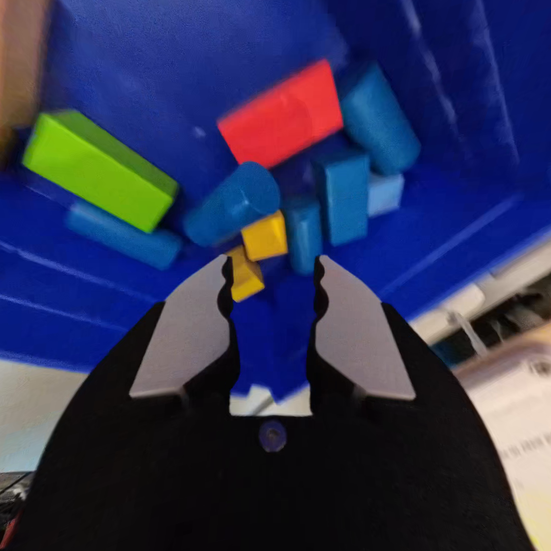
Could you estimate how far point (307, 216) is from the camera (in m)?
0.16

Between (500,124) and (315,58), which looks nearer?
(500,124)

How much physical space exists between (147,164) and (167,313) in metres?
0.11

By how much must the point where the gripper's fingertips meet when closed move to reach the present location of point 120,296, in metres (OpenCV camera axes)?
(-0.097, 0.023, 0.003)

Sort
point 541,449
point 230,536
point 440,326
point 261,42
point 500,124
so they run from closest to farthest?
point 230,536 → point 500,124 → point 261,42 → point 541,449 → point 440,326

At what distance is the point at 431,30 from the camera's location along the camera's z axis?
0.09 m

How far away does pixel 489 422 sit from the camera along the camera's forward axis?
16.7cm

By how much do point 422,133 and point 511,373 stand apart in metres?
0.16

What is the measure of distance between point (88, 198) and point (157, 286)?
67 millimetres

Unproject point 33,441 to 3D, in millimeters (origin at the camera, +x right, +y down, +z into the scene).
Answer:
(-360, 247, 344)

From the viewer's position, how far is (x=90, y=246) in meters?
0.15

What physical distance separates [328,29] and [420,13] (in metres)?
0.06

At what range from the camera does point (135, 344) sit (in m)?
0.07

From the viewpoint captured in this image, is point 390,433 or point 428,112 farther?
point 428,112

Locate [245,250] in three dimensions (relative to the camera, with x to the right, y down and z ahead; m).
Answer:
(-0.025, -0.021, 0.194)

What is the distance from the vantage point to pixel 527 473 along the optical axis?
6.16 inches

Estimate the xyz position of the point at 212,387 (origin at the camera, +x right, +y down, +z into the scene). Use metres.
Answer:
(-0.019, 0.033, 0.068)

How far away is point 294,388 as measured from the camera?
17.5 cm

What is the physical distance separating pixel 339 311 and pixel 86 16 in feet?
0.58

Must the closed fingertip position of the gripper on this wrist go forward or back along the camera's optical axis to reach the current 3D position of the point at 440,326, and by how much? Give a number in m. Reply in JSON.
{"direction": "forward", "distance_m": 0.209}

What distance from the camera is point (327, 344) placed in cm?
7.5

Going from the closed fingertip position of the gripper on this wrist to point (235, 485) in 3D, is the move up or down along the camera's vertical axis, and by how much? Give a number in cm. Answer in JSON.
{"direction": "down", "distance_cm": 4.8}

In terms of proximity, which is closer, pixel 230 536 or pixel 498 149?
pixel 230 536

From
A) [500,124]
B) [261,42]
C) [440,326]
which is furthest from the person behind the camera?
[440,326]

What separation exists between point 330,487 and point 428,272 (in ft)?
0.45

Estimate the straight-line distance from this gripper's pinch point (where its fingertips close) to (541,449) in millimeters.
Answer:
216

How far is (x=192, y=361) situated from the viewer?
0.225 ft
